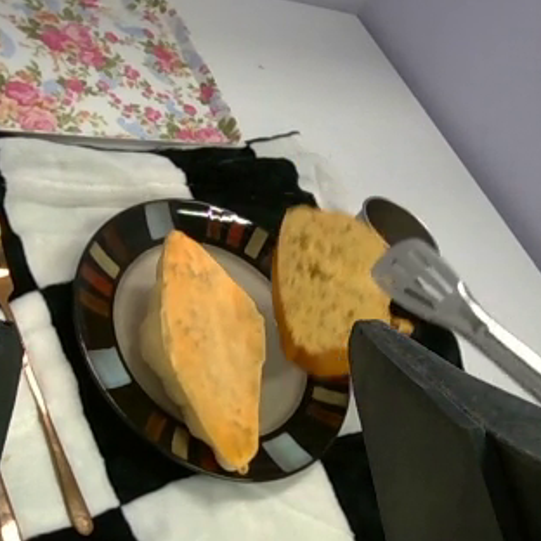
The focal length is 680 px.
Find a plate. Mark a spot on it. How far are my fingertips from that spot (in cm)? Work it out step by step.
Where the fingertips would meet: pixel (181, 333), depth ≈ 14.9 cm
Plate: pixel (117, 276), depth ≈ 47.1 cm
Ahead = object depth - fingertip depth = 47.1 - 14.9 = 32.2 cm
Right of the fingertips ≈ -5.7 cm
Down from the fingertips ≈ -0.4 cm
Straight-line distance = √(ahead² + right² + down²) = √(32.2² + (-5.7)² + (-0.4)²) = 32.7 cm
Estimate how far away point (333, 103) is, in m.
0.82
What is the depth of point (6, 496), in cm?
35.6
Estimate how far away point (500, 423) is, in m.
0.09
